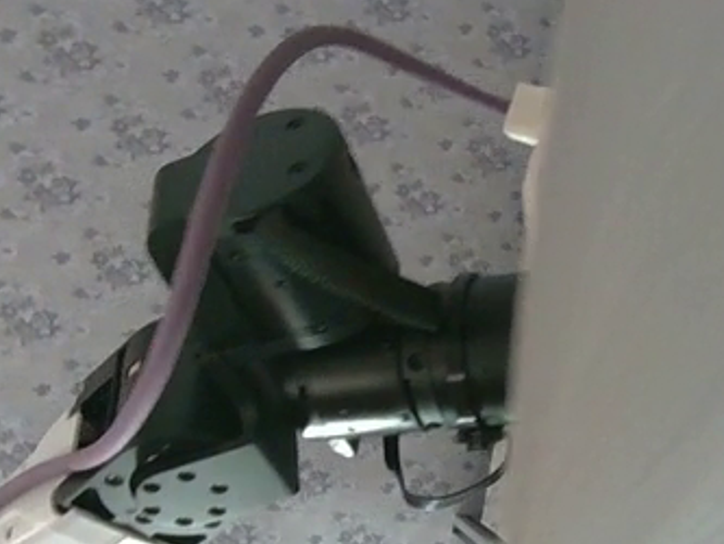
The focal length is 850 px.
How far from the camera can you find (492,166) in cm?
86.7

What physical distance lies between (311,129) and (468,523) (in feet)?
2.07

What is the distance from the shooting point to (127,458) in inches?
12.19

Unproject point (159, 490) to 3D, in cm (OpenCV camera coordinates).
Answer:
(-7.4, 8.1, 31.8)

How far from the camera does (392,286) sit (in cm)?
29.1

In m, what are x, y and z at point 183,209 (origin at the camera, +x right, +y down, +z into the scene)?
(-0.053, -0.018, 0.272)

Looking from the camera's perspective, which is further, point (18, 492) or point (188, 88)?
point (188, 88)

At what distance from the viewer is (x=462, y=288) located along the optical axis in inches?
12.29

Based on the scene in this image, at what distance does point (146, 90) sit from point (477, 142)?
1.015 feet

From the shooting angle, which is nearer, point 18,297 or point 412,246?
point 18,297

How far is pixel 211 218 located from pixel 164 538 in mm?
153

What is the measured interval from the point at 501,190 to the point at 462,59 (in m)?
0.13

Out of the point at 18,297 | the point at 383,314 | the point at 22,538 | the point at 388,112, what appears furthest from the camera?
the point at 388,112

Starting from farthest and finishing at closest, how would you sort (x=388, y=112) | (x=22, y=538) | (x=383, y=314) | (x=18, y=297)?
(x=388, y=112) → (x=18, y=297) → (x=22, y=538) → (x=383, y=314)

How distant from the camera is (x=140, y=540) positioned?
34.3 cm

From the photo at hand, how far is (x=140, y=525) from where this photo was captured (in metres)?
0.33

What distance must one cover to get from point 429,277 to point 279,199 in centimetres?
59.9

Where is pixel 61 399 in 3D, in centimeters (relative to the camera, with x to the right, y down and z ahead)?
(-26.0, 11.3, 78.0)

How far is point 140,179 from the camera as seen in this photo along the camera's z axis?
795 mm

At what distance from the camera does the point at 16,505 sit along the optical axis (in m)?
0.35

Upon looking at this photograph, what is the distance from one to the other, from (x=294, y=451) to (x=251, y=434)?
0.03 meters

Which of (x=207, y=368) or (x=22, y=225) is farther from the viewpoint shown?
(x=22, y=225)

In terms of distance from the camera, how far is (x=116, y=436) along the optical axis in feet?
0.98
